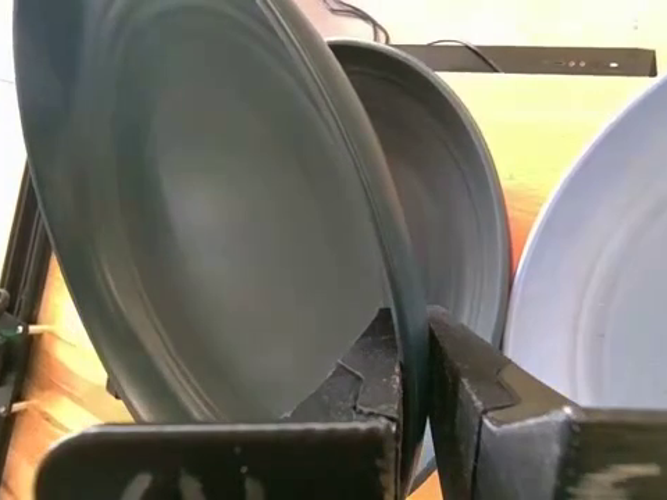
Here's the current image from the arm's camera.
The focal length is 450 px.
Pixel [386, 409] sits six centimetres from the camera.
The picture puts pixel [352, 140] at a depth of eight centimetres.
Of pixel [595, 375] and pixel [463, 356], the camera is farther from pixel [595, 375].
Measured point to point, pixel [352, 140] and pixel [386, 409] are five centimetres apart.
